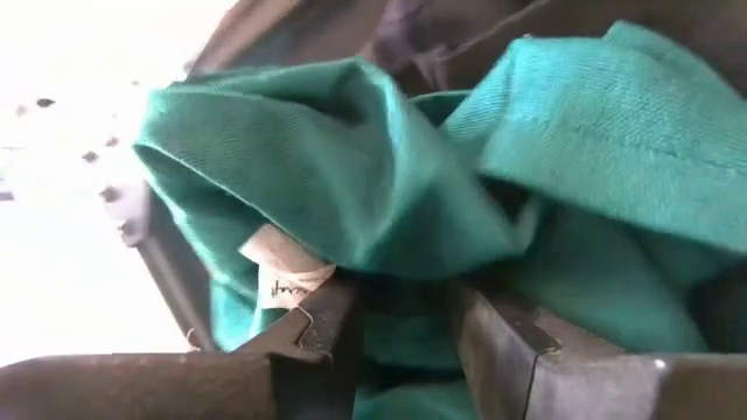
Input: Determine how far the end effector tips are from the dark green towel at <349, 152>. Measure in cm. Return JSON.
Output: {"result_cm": 4.4}
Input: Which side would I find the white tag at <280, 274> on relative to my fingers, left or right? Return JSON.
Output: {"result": "left"}
